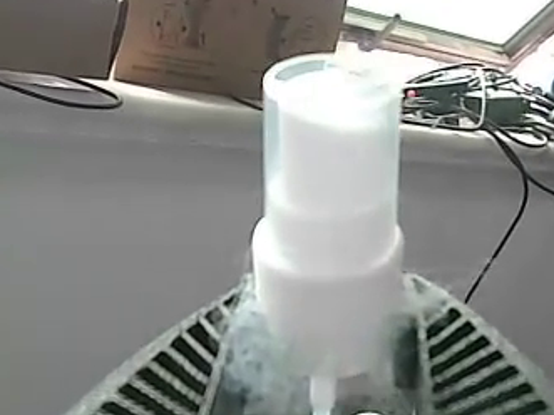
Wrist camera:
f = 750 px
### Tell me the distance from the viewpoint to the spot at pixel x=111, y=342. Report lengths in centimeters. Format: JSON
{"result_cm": 54.7}

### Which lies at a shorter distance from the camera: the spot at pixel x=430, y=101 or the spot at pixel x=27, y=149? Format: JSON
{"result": "spot at pixel x=27, y=149"}

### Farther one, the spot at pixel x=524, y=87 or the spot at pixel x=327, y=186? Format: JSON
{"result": "spot at pixel x=524, y=87"}

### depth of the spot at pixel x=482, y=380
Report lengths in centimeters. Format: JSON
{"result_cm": 10.3}

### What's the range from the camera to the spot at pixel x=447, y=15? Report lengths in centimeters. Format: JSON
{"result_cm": 143.1}

